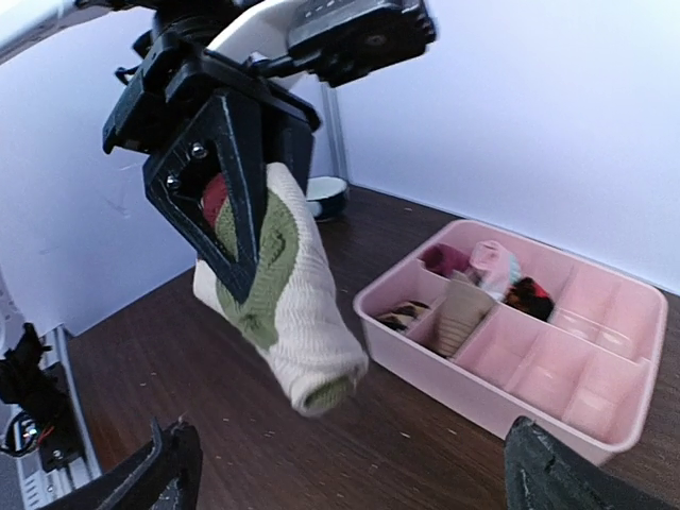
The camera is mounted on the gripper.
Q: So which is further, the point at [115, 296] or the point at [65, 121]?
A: The point at [115, 296].
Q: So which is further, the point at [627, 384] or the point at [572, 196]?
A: The point at [572, 196].
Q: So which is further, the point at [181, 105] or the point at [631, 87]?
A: The point at [631, 87].
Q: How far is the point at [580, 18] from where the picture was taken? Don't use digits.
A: Thirty-six centimetres.
